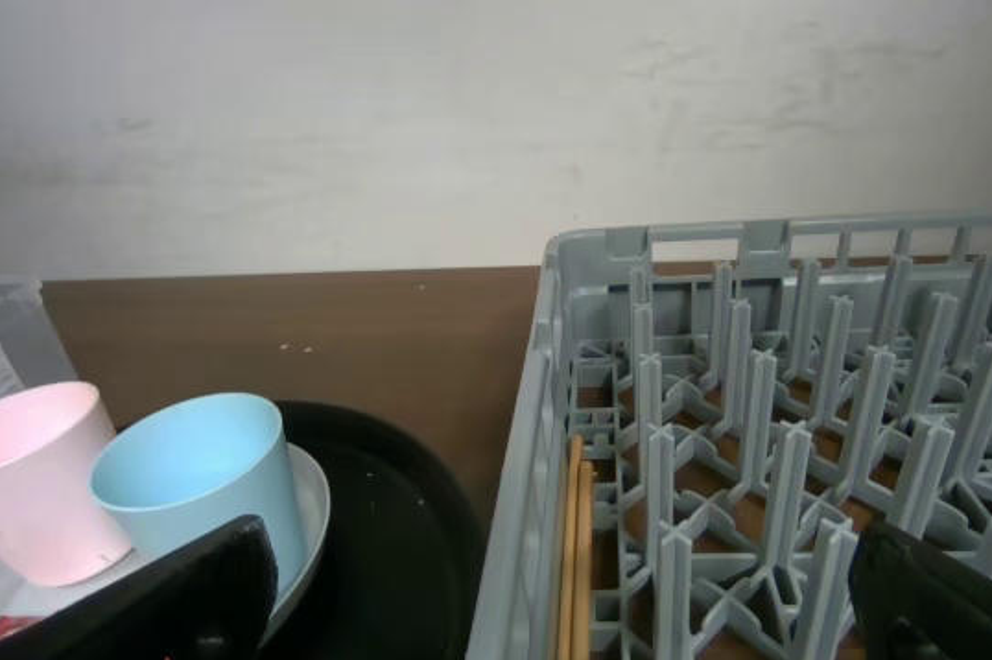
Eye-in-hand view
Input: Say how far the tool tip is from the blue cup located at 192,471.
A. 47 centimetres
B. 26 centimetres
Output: B
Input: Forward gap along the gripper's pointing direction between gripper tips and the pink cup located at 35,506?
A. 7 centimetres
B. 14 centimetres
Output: B
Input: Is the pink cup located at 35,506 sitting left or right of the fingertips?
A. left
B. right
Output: A
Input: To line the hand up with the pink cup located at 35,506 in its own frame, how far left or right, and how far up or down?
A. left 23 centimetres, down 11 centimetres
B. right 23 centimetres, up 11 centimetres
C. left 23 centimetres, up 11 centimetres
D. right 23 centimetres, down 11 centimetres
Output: A
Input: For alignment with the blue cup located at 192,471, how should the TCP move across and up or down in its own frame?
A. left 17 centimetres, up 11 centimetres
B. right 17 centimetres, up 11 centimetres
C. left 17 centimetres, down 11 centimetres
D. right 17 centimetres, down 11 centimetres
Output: C
